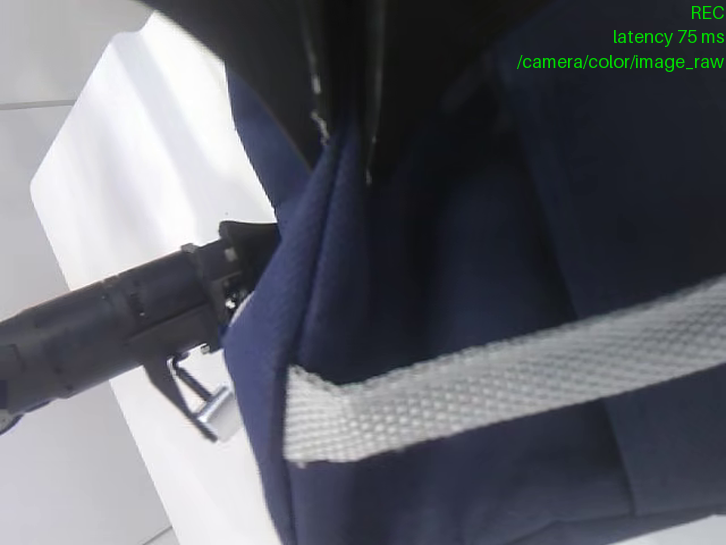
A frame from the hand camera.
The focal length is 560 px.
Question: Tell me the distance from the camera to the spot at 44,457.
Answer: 93.4 centimeters

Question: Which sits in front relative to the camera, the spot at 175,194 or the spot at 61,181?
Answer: The spot at 175,194

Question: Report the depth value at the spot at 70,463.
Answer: 95.3 centimeters

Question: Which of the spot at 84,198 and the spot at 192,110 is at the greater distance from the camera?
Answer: The spot at 84,198

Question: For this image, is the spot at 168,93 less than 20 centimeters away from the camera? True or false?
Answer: False

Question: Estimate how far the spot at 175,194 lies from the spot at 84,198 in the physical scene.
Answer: 23.3 centimeters

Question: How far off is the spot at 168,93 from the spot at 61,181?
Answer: 33.4 centimeters

